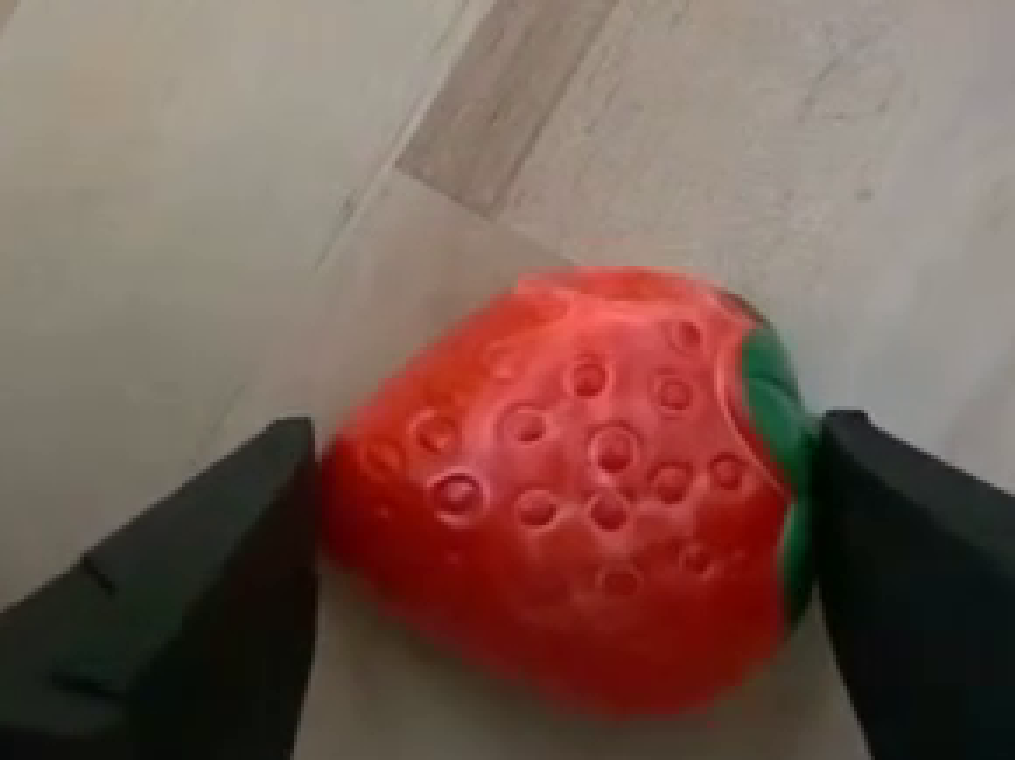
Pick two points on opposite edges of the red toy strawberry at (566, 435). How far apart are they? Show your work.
True span: about 3.8 cm
Edge pixels: (561, 701), (570, 270)
Span in the image = sqrt((570 - 561)^2 + (701 - 270)^2) = 431 px
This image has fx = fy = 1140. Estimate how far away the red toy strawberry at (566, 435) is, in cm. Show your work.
Depth = focal length * true span / span in the image = 1140 * 3.8 / 431 = 10.1 cm
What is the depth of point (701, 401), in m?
0.096
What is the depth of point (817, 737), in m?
0.109
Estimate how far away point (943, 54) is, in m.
0.119
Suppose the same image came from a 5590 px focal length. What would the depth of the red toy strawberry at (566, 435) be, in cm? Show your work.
Depth = focal length * true span / span in the image = 5590 * 3.8 / 431 = 49.3 cm
